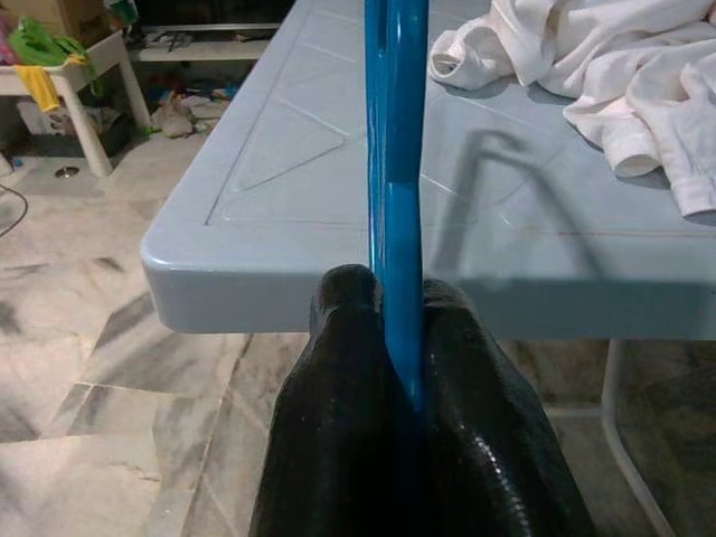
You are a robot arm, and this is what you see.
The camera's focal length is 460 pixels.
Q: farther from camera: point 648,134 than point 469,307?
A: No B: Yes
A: B
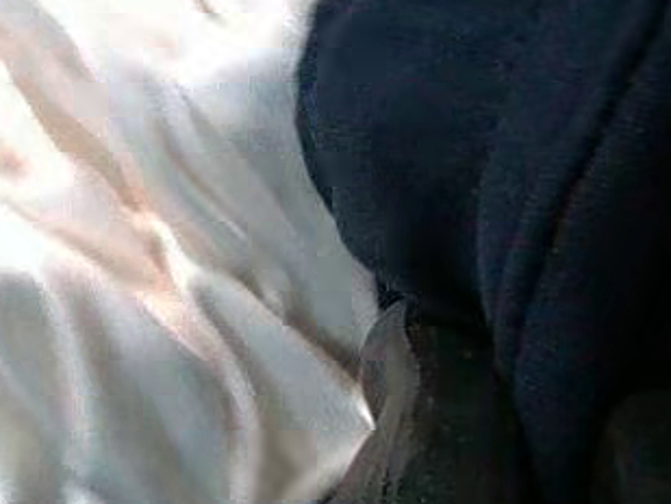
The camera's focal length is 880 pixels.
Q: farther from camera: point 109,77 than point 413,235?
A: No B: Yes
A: B
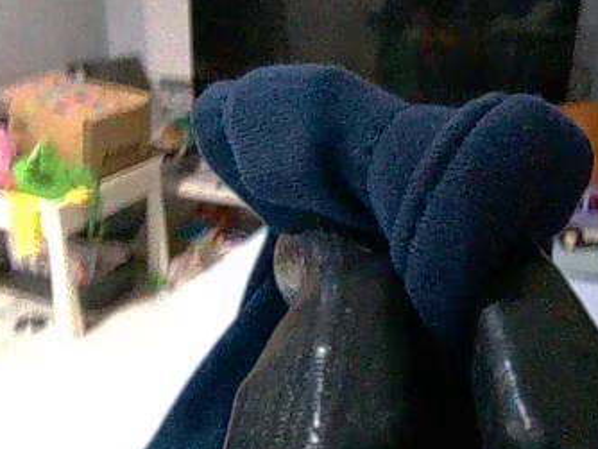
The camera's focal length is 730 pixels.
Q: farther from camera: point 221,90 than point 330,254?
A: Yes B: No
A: A
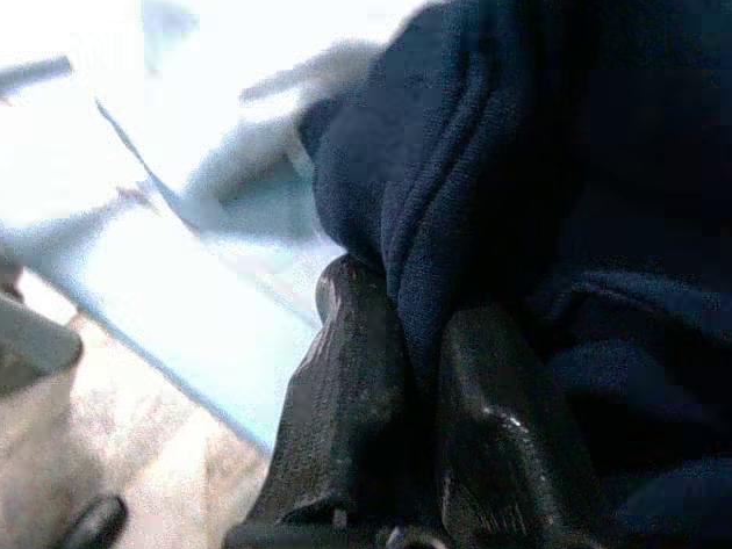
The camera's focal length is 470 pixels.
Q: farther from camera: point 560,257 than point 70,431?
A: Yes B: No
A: B
